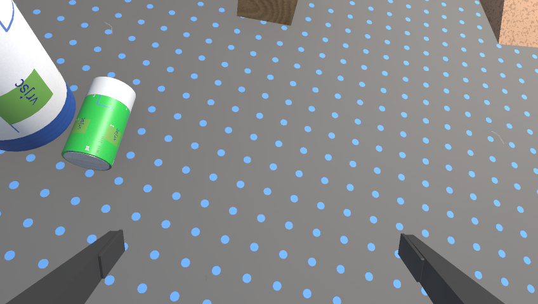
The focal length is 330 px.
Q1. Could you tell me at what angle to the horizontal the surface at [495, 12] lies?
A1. 90 degrees

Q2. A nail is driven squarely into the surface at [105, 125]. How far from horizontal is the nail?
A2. 56 degrees

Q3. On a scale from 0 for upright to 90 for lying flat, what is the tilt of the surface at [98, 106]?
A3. 86 degrees

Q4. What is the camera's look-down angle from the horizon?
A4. 63 degrees

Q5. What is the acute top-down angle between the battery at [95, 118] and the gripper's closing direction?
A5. 84 degrees

